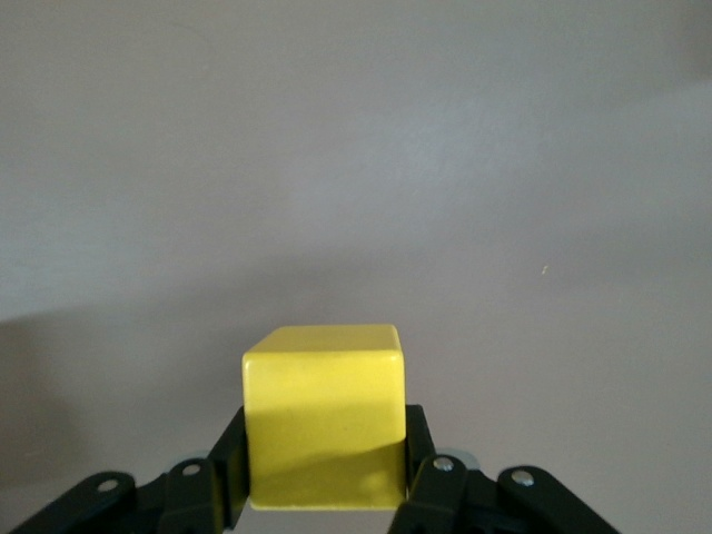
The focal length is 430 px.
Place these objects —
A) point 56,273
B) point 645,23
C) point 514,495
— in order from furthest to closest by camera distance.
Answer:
point 56,273 → point 645,23 → point 514,495

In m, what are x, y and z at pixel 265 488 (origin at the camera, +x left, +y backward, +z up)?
(0.030, -0.136, -0.070)

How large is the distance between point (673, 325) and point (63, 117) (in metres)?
0.610

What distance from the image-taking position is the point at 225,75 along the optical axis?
1.268ft

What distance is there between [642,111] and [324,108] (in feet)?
0.951

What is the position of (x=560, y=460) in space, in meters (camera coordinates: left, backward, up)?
(-0.205, -0.436, -0.195)

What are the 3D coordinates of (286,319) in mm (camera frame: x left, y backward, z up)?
(70, -417, -49)

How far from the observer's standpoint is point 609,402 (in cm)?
42.7

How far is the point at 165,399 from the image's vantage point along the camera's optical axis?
1.410 feet

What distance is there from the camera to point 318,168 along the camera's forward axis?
398 millimetres

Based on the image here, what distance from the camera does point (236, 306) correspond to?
1.365 feet

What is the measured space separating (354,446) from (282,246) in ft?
0.955

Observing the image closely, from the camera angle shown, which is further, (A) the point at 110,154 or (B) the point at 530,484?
(A) the point at 110,154

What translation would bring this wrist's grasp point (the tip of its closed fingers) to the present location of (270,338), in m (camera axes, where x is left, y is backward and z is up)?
(0.023, -0.004, 0.033)

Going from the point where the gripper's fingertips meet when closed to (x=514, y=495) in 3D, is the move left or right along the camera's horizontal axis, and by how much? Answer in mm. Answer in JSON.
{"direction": "right", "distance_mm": 47}

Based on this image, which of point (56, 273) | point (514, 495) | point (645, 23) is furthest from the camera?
point (56, 273)

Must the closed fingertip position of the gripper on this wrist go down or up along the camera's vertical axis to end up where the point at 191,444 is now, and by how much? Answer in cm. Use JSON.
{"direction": "down", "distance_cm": 11.9}

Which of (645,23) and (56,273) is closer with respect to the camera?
(645,23)

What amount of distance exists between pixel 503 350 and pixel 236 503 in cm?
34.4

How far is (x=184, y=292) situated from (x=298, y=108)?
205mm

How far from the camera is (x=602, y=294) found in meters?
0.412

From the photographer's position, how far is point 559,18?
0.378 meters

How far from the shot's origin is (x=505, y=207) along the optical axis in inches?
15.80

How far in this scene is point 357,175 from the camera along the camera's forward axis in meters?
0.398

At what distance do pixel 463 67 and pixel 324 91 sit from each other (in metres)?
0.127

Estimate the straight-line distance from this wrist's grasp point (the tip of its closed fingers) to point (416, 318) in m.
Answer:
0.261

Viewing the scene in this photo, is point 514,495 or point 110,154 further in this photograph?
point 110,154
